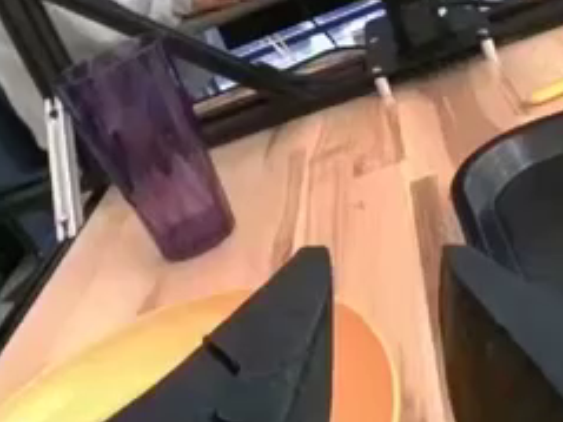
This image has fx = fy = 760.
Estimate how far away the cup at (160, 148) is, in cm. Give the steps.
Real size ≈ 7.3 cm
Edge pixels: (107, 172), (198, 132)
Size in the image = √((198 - 107)² + (172 - 132)²) = 99 px
Depth = focal length · real size / size in the image = 760 · 7.3 / 99 = 56.0 cm
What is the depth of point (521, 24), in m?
0.74
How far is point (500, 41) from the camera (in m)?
0.74
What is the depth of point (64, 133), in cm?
73.5
